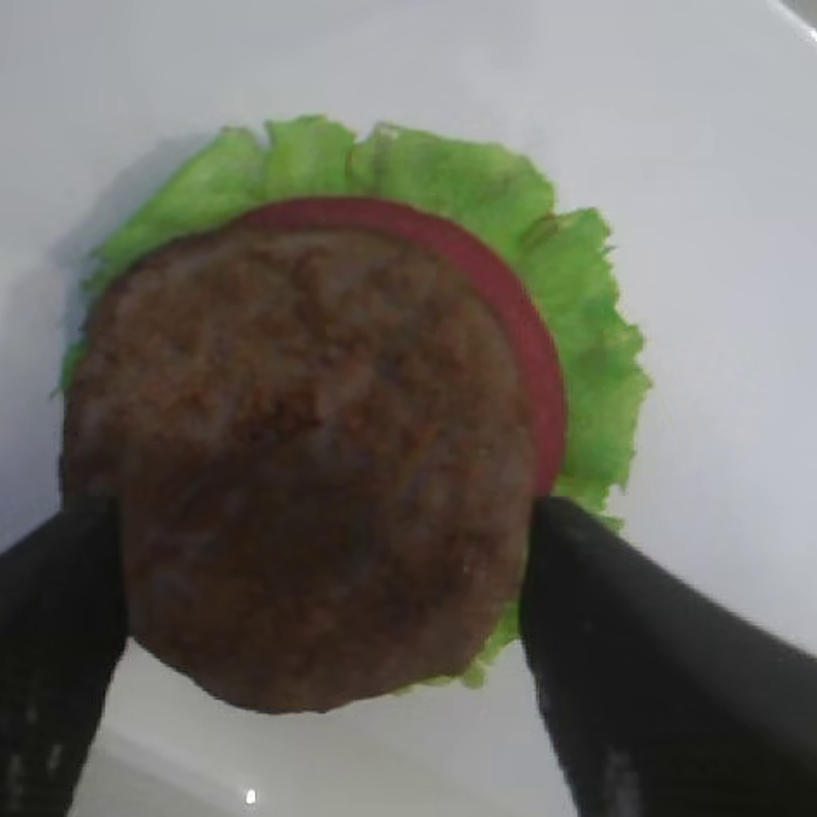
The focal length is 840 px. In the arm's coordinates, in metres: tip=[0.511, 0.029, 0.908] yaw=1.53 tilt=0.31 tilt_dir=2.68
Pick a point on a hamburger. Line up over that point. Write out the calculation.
Hamburger: pixel (328, 447)
Going straight down, the gripper lands at: (305, 511)
Error right in the image ≈ 0.004 m
Error up in the image ≈ 0.011 m
Image right, in the arm's axes = (cos(yaw), sin(yaw)) = (cos(1.53), sin(1.53)) = (0.041, 0.999)
Image up, in the arm's axes = (-sin(yaw), cos(yaw)) = (-0.999, 0.041)
Move = error right × image right + error up × image up = 0.004 × (0.041, 0.999) + 0.011 × (-0.999, 0.041) = (-0.011, 0.004) m
New position = tip + move = (0.511, 0.029) + (-0.011, 0.004) = (0.500, 0.033) m
Length of the move = √((-0.011)² + 0.004²) = 0.012 m
Lined up to begin with (within 0.02 m)? 0.012 < 0.02, so yes
